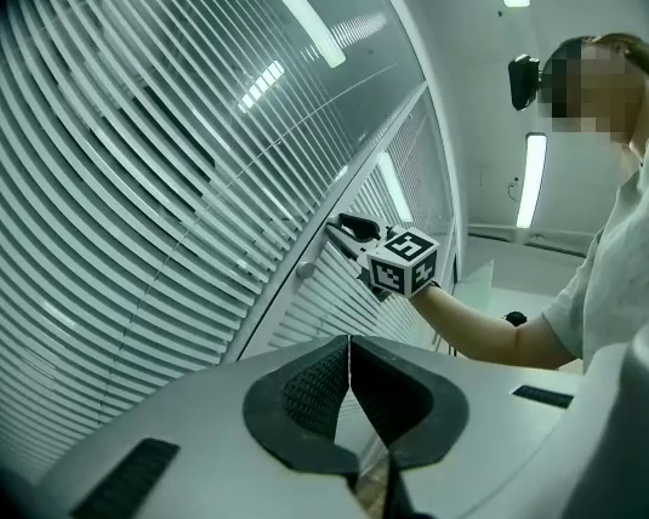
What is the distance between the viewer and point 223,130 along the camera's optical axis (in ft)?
0.75

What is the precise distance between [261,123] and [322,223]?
216 mm

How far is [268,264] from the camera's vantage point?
1.077 feet

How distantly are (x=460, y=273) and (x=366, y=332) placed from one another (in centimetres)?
253.7

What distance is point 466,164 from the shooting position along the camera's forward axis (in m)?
1.96

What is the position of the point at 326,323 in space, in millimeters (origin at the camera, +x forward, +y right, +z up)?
(449, 4, -160)

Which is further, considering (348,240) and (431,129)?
(431,129)

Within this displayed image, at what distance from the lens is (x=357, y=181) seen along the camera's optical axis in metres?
0.41

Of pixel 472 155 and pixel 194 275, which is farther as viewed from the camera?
pixel 472 155

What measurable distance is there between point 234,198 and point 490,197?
3.38m

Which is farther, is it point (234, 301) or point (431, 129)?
point (431, 129)

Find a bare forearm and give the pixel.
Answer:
(495, 335)

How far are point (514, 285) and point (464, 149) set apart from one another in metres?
2.20

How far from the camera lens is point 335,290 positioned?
0.45m

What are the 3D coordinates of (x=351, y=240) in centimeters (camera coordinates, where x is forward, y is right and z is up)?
(32.3, 4.7, 3.4)

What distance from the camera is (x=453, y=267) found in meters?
2.01

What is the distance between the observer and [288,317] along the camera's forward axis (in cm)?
36.8

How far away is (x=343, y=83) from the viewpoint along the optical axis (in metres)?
0.36
